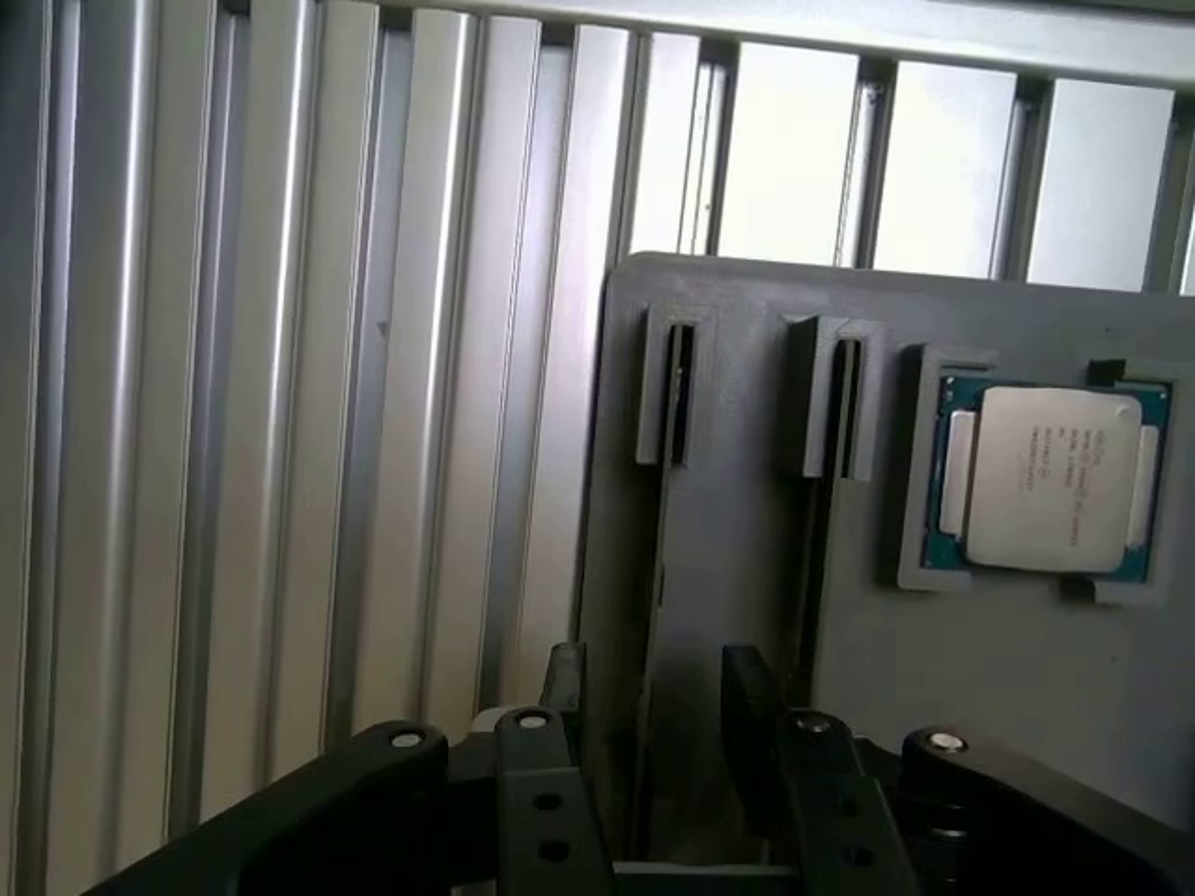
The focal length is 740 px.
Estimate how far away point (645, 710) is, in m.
0.182
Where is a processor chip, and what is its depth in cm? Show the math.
Pixel: (1055, 448)
Edges: (1044, 570), (1062, 388)
Span in pixels = √((1062 - 1044)² + (570 - 388)²) = 183 px
Physical span ≈ 4.2 cm
Depth = focal length · physical span / span in pixels = 740 · 4.2 / 183 = 17.0 cm
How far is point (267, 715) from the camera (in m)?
0.192
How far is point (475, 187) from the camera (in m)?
0.183
